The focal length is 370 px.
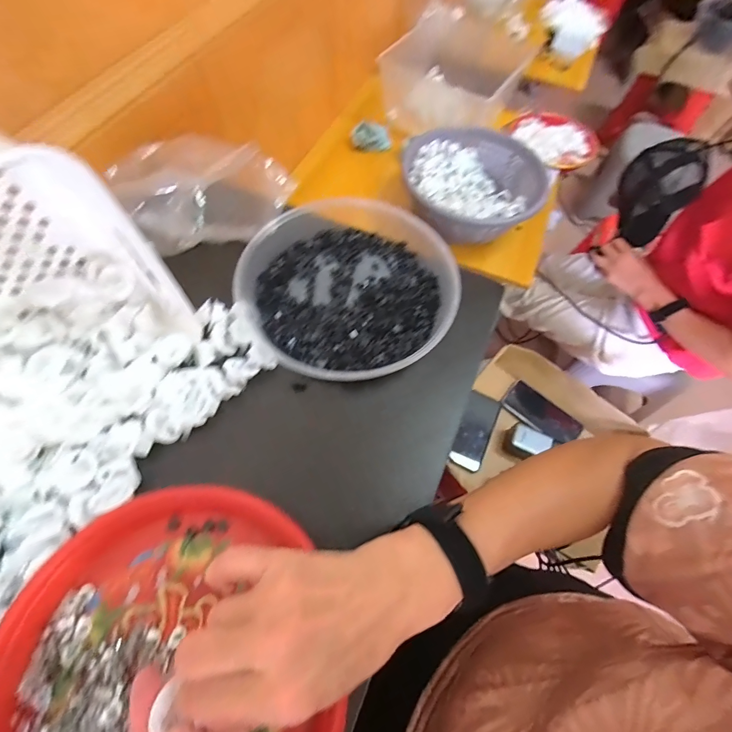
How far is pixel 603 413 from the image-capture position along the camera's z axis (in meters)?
0.76

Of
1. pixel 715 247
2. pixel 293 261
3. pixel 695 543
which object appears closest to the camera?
pixel 695 543

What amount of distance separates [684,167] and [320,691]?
107.4cm

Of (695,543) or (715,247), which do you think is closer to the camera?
(695,543)

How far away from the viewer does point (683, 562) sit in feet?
0.69

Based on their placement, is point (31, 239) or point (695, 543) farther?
point (31, 239)

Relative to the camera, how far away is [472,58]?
129.6 centimetres

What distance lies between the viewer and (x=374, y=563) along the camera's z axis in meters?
0.22

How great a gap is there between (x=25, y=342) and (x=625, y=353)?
105.9 cm

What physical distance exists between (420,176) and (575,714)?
802mm

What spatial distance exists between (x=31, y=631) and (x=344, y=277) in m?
0.41

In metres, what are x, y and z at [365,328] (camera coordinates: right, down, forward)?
(-0.001, -0.039, 0.391)

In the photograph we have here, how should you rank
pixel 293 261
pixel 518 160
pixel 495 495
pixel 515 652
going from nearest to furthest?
pixel 495 495 → pixel 515 652 → pixel 293 261 → pixel 518 160

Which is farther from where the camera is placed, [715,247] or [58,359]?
[715,247]

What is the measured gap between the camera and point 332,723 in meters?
0.25

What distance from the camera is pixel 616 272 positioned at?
778mm

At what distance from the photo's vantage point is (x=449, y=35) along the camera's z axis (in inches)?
50.46

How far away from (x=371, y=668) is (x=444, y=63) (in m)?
1.74

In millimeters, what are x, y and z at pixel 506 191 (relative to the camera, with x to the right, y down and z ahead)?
(317, -394, 840)

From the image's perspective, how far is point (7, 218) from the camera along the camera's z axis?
12.08 inches

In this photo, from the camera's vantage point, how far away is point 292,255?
0.44 m

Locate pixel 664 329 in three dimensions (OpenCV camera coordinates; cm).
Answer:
(60.0, -7.3, 74.5)

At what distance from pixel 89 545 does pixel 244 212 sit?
364 mm
